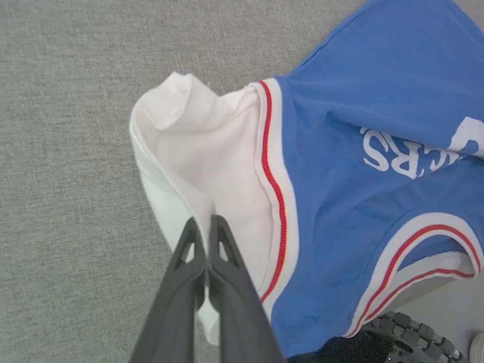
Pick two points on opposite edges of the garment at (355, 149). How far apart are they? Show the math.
Physical span ≈ 19.3 cm
Edges: (309, 55), (420, 280)
Span in the image = √((420 - 309)² + (280 - 55)²) = 251 px
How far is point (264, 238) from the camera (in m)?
0.163
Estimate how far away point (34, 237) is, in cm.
13.5
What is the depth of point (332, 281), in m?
0.183
